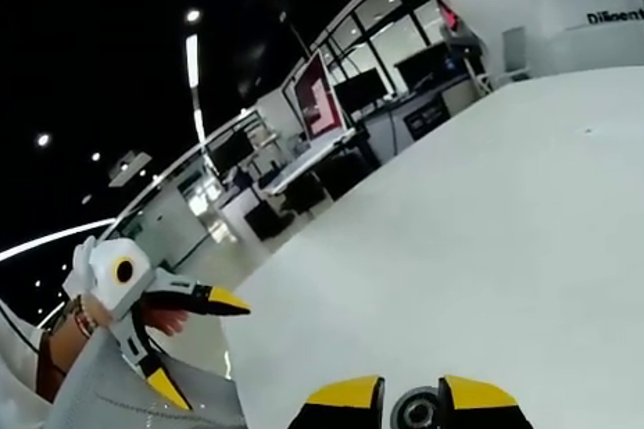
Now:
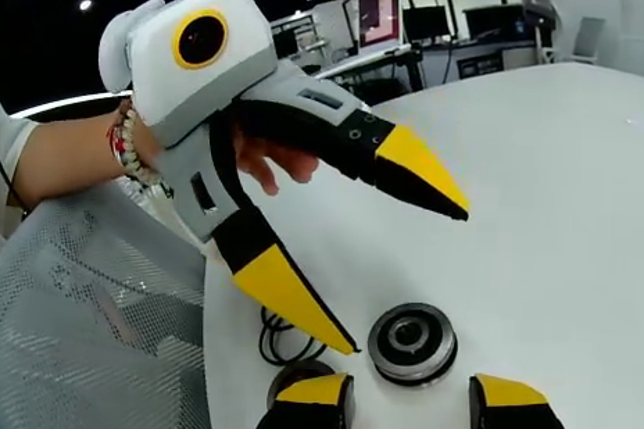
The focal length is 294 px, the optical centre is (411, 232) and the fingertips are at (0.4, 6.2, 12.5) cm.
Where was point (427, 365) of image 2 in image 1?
out of view
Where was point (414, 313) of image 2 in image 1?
[421, 395]
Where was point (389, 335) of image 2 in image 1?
[404, 416]
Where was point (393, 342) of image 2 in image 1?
[408, 422]
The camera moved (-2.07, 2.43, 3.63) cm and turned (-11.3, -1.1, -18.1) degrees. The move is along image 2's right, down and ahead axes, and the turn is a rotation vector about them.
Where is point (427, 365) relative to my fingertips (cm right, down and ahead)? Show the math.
In image 1: out of view, so can't triangulate
Depth ≈ 12.1 cm
Right of the camera ≈ 0.7 cm
Down from the camera ≈ 5.9 cm
From the fingertips = (right, down, depth) − fingertips = (0.7, 5.9, 12.1) − (0.4, 6.2, 12.5) = (0.3, -0.3, -0.4) cm
Between the fingers? yes
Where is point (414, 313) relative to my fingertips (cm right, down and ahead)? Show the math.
In image 1: (421, 395)
Lens distortion: too large to triangulate
Depth ≈ 14.3 cm
Right of the camera = (x − centre x) × depth ÷ focal length = (414 − 411) × 14.3 ÷ 294 = 0.1 cm
Down from the camera = (y − centre y) × depth ÷ focal length = (313 − 232) × 14.3 ÷ 294 = 3.9 cm
From the fingertips = (right, down, depth) − fingertips = (0.1, 3.9, 14.3) − (0.4, 6.2, 12.5) = (-0.3, -2.3, 1.8) cm
Between the fingers? no
